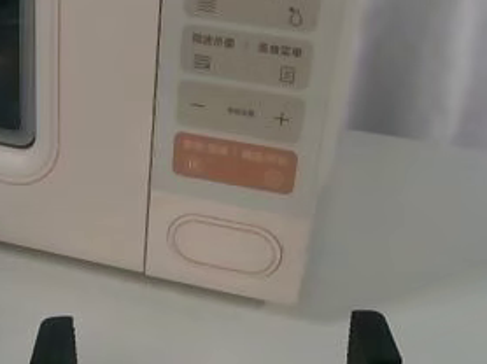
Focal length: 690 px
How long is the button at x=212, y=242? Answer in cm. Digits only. 5.8
